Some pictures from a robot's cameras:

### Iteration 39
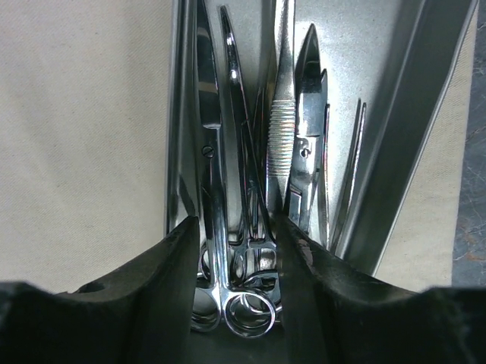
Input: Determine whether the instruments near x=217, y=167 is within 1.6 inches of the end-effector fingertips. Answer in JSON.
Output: {"estimate": true}
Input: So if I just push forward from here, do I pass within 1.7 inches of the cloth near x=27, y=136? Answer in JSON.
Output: {"estimate": false}
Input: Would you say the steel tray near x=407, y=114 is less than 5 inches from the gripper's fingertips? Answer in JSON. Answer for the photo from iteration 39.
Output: {"estimate": true}

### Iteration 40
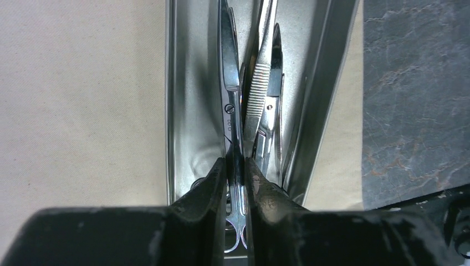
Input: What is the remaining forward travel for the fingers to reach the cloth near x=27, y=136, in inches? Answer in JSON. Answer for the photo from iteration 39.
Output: {"estimate_in": 0.7}
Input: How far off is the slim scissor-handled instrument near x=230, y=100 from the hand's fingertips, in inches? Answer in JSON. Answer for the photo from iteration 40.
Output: {"estimate_in": 1.6}
